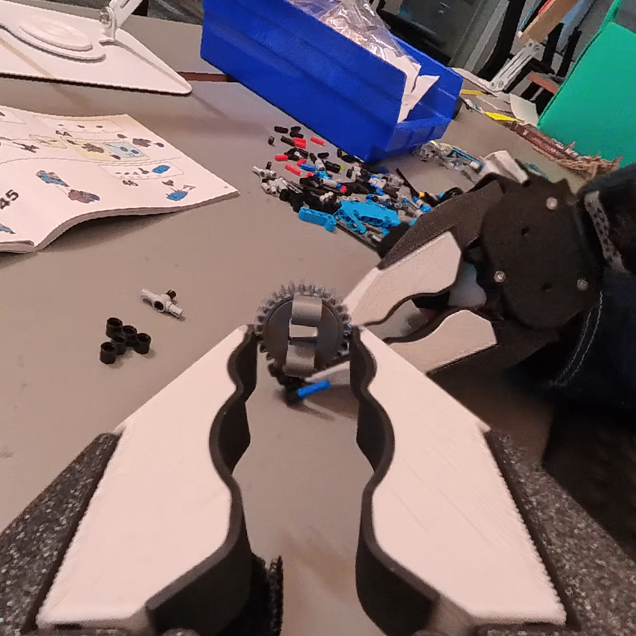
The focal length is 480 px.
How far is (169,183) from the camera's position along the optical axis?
378 millimetres

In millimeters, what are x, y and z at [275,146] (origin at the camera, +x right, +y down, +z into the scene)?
(-45, -170, 528)

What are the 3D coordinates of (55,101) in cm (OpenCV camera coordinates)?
(-21.3, -16.9, 41.3)

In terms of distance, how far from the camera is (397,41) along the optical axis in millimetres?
707

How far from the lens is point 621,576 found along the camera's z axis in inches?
2.53

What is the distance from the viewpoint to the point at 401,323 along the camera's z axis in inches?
13.95

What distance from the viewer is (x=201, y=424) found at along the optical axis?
92mm

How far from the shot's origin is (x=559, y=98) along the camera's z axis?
4.458ft

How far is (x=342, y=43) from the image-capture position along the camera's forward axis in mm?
554

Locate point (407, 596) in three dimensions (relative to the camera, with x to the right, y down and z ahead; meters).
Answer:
(0.013, 0.040, 0.065)

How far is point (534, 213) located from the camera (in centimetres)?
25.0

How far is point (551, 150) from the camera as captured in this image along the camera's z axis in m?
1.206
